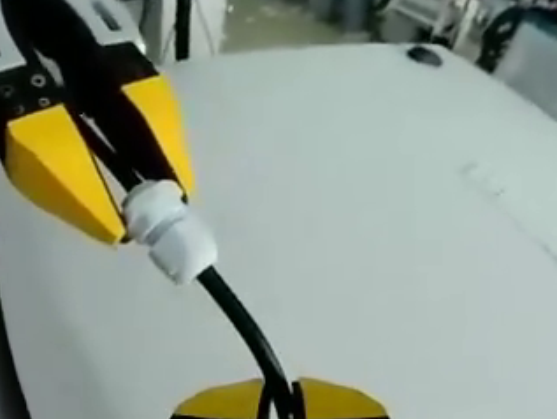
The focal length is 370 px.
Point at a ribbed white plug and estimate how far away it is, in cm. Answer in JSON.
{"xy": [167, 235], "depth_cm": 10.3}
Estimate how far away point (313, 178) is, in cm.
42.8
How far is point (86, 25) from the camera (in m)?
0.125
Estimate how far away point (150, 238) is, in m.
0.103
